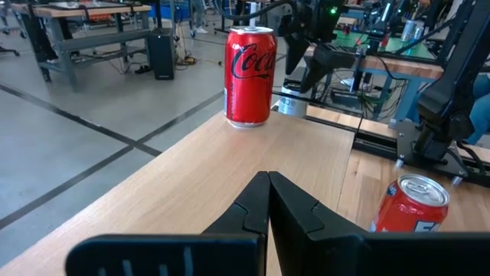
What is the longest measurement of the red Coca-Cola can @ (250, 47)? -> 11.1 centimeters
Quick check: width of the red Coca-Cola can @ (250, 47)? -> 5.5 centimeters
